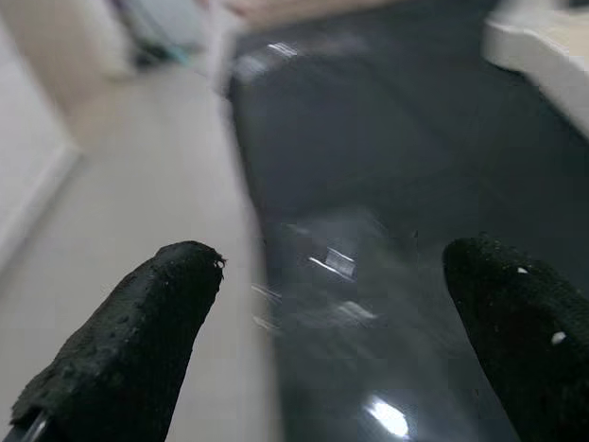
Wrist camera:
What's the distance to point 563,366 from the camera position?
6.1 centimeters

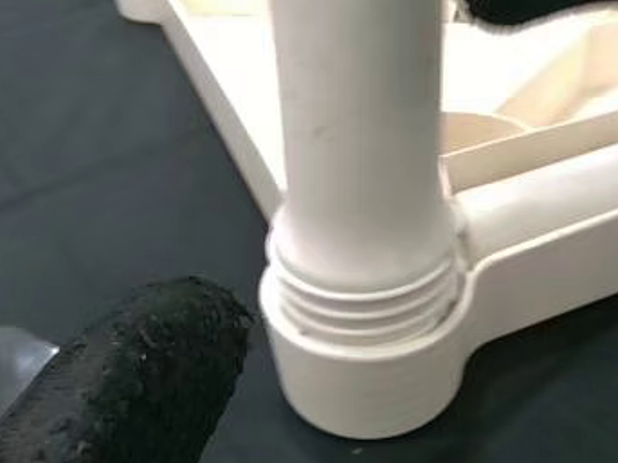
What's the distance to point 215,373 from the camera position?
9.3 centimeters

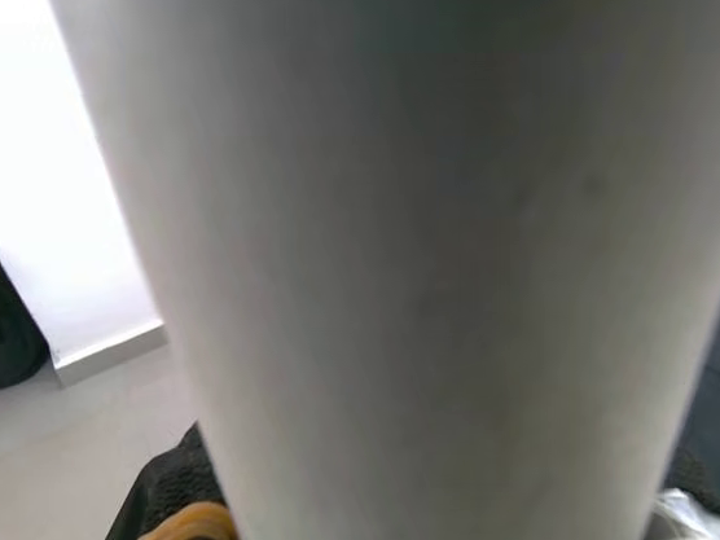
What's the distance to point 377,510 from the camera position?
6.2 centimeters

